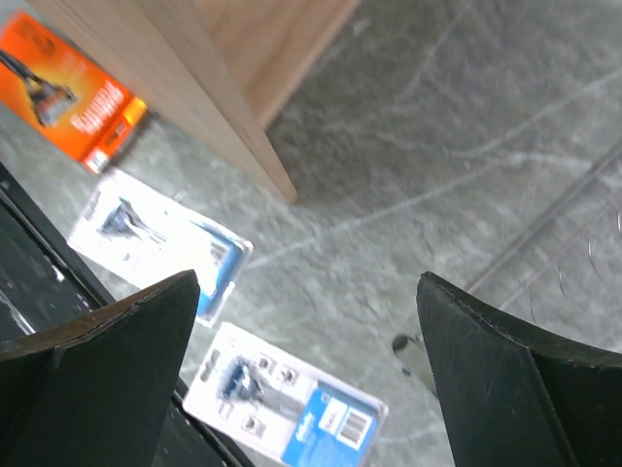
Looking at this photo, would you say the surface at (x=423, y=394) is nearer to the camera than the surface at (x=494, y=335)? Yes or no?

no

Any idea how far the surface at (x=452, y=254) is from the surface at (x=16, y=310)?

approximately 491 millimeters

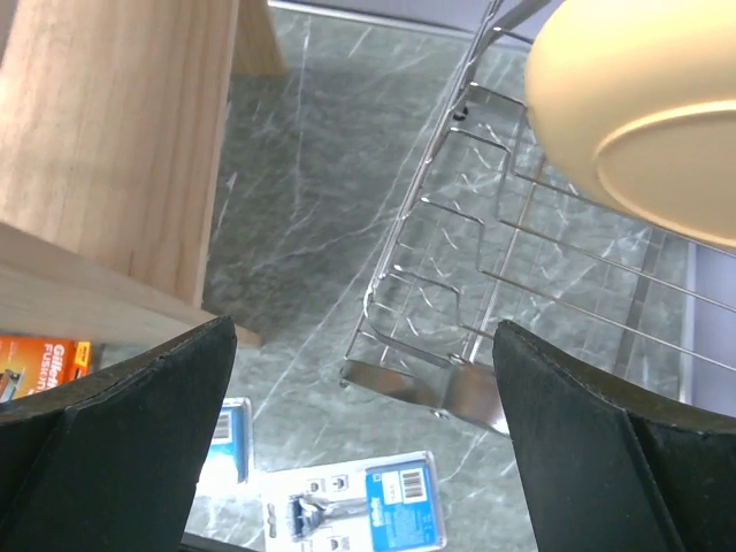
Looking at this photo, would you say the surface at (x=416, y=121) is nearer to the camera than the surface at (x=608, y=482)? Yes or no?

no

Any idea how far the surface at (x=177, y=524) is from the surface at (x=53, y=98)?

approximately 424 millimeters

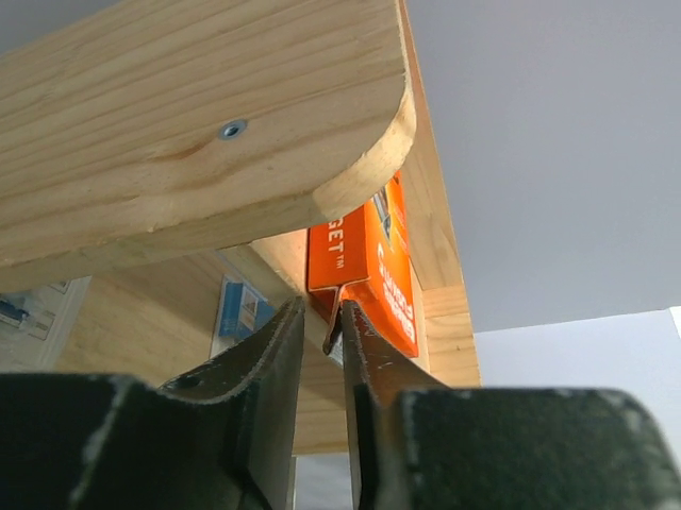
Looking at this photo, would you say the surface at (x=46, y=486) is nearer to the camera than the surface at (x=453, y=385)? Yes or no?

yes

Any idea how far the surface at (x=605, y=153) is from the surface at (x=585, y=143)?

approximately 35 millimeters

